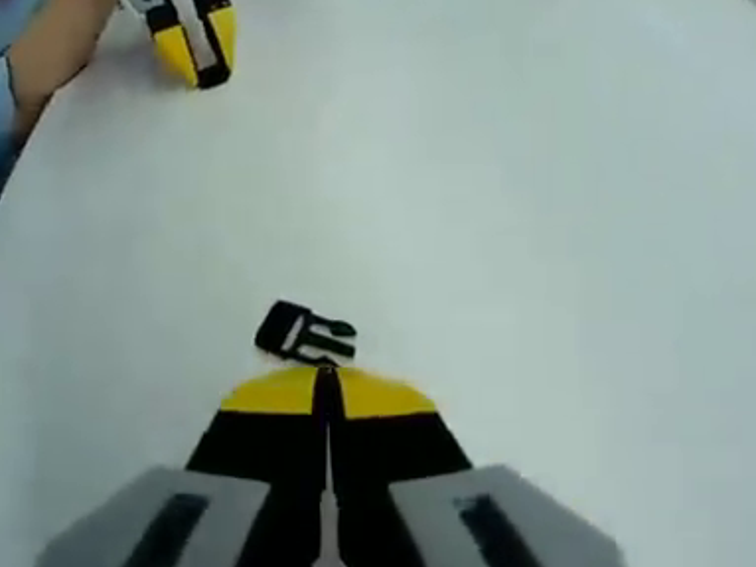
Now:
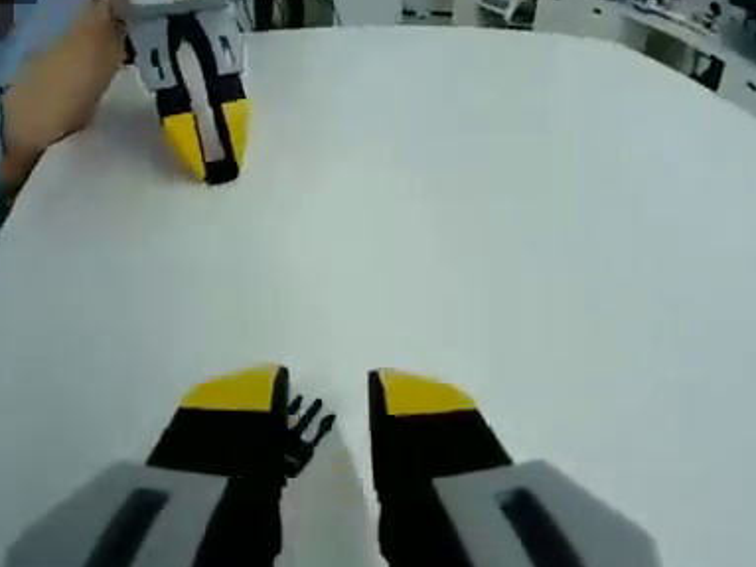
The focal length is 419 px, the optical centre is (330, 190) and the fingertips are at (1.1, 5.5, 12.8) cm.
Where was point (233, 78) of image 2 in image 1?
out of view
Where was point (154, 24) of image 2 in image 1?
out of view
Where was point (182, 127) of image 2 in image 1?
[172, 39]
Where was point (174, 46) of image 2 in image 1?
out of view
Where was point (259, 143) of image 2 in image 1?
[251, 48]
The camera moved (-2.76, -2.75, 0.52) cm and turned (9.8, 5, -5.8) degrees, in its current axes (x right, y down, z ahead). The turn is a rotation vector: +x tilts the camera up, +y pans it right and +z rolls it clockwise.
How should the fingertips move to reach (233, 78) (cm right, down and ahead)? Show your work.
In image 1: out of view, so can't triangulate
Depth by eye ≈ 28.1 cm
Right of the camera ≈ -6.8 cm
Down from the camera ≈ -7.9 cm
Offset = (right, down, depth) − fingertips = (-6.8, -7.9, 28.1) − (1.1, 5.5, 12.8) = (-7.9, -13.4, 15.3) cm
Between the fingers? no
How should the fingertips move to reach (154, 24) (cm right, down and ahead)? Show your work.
In image 1: out of view, so can't triangulate
Depth by eye ≈ 25.9 cm
Right of the camera ≈ -12.3 cm
Down from the camera ≈ -11.6 cm
Offset = (right, down, depth) − fingertips = (-12.3, -11.6, 25.9) − (1.1, 5.5, 12.8) = (-13.4, -17.1, 13.1) cm
Between the fingers? no
